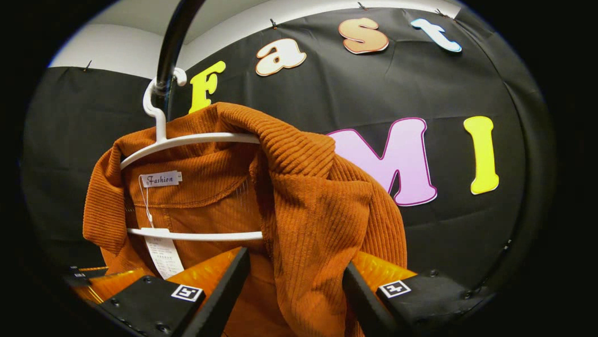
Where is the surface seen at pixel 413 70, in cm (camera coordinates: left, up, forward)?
(-41.9, 39.0, 46.0)

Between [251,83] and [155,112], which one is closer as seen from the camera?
[155,112]

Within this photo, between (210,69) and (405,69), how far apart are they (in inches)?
36.19

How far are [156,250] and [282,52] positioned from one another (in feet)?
2.739

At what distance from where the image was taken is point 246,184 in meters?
0.133

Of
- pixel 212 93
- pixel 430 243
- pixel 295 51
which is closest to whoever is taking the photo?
pixel 430 243

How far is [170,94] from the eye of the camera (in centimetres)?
85.8

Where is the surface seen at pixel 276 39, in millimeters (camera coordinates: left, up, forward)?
(90, 683, 641)

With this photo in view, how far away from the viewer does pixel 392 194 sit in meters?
0.485

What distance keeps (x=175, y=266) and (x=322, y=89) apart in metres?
0.651

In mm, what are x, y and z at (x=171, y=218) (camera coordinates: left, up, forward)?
(124, -57, 139)

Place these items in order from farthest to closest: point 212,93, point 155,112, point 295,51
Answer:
point 212,93
point 295,51
point 155,112

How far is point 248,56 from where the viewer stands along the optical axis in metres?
0.681

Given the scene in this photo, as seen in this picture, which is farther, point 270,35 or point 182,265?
point 270,35

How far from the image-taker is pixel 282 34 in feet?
2.085

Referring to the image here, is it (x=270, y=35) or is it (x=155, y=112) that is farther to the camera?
(x=270, y=35)

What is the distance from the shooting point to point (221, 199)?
134 millimetres

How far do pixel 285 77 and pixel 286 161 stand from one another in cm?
65.1

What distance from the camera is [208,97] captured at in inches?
28.89

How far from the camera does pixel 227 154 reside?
132 millimetres

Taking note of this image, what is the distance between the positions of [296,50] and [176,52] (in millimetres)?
695

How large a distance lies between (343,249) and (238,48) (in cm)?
103.5

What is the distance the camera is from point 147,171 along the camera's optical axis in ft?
0.448
